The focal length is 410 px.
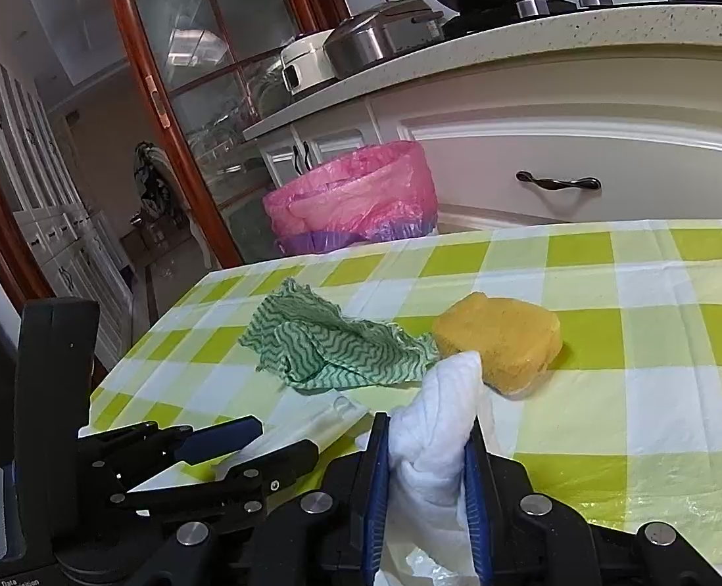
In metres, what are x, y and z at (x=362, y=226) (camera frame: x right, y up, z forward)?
(0.001, 0.080, 0.486)

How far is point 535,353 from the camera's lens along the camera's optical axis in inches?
7.49

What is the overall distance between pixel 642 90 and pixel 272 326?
0.410 meters

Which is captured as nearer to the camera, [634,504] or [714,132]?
[634,504]

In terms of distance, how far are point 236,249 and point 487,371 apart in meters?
1.450

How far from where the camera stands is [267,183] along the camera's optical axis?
157.9 centimetres

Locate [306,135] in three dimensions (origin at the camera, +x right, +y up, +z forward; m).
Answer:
(-0.150, 0.405, 0.988)

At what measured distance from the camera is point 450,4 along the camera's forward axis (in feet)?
2.123

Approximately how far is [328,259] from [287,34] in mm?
1441

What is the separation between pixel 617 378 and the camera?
182mm

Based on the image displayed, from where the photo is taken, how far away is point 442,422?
9.8 centimetres

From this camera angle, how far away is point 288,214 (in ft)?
1.648

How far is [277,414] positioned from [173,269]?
3.793 metres

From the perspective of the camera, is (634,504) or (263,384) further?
(263,384)

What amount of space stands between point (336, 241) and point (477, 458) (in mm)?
415

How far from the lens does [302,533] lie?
0.221ft

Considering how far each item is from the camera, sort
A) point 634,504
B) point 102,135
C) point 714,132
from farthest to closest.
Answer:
point 102,135, point 714,132, point 634,504

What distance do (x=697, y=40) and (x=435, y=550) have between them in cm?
40.6

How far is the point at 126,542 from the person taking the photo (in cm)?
10.6

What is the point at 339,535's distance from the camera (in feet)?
0.229

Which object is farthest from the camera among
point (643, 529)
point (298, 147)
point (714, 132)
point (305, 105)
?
point (298, 147)

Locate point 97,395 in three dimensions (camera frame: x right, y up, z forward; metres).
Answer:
(-0.356, -0.123, 0.446)
